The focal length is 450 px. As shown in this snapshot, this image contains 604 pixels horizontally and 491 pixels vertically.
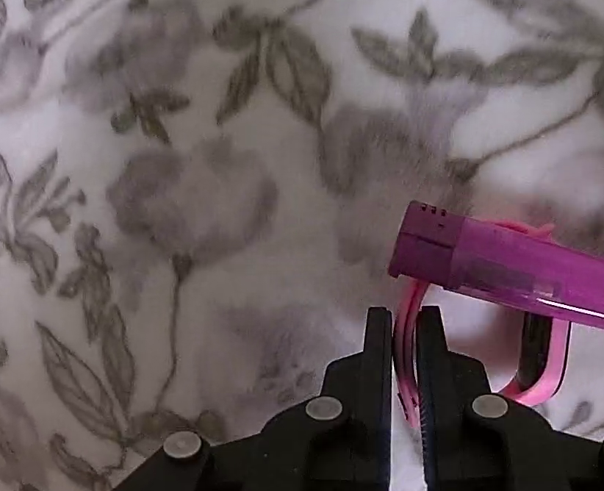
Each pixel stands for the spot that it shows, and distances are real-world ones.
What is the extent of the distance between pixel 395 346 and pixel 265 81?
0.100 m

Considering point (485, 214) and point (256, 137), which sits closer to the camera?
point (485, 214)

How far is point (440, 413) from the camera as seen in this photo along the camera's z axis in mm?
78

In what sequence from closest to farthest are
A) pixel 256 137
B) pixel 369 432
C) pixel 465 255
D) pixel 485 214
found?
pixel 369 432 < pixel 465 255 < pixel 485 214 < pixel 256 137

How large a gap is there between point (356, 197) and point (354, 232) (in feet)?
0.037

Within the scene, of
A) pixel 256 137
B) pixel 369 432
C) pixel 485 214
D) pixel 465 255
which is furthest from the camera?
pixel 256 137

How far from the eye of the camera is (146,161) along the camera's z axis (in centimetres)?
16.3

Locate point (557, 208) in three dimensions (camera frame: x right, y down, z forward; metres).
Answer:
(0.080, -0.011, 0.126)

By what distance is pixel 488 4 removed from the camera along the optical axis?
0.136m

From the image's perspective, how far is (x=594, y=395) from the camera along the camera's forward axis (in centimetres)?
11.9

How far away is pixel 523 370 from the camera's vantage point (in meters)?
0.113

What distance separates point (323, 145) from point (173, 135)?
58 mm

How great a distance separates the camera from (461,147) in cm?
13.5

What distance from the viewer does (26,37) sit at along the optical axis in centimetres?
19.2

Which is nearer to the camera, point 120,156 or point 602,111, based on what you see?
point 602,111

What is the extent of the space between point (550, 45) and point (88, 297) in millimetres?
198

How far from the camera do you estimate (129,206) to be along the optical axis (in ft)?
0.535

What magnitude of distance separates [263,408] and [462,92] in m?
0.125

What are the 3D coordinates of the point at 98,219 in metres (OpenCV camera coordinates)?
(-0.082, -0.009, 0.167)

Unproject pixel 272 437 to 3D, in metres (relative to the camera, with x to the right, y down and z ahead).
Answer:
(-0.007, 0.034, 0.076)

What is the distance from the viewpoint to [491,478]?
0.209 ft

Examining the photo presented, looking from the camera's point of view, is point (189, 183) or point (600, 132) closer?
point (600, 132)

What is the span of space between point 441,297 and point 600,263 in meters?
0.050
